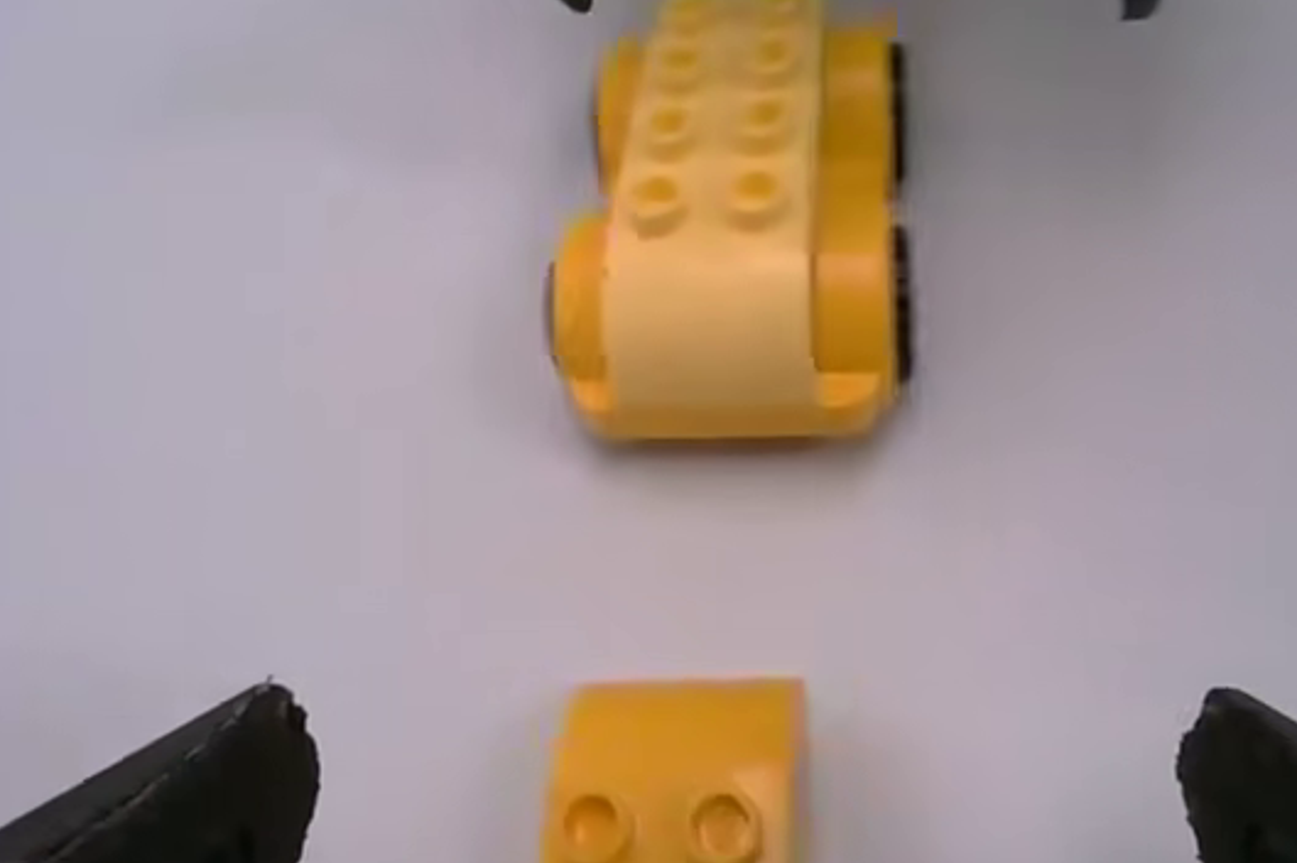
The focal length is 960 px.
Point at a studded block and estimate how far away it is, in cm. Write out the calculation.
Pixel: (668, 832)
Edge pixels: (543, 828), (798, 828)
Apparent size = 798 - 543 = 255 px
Real size ≈ 3.1 cm
Depth = focal length * real size / apparent size = 960 * 3.1 / 255 = 11.7 cm
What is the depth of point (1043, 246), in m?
0.18
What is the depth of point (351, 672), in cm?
15.9
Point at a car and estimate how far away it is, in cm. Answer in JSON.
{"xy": [719, 246], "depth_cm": 14.4}
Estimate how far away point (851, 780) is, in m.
0.14
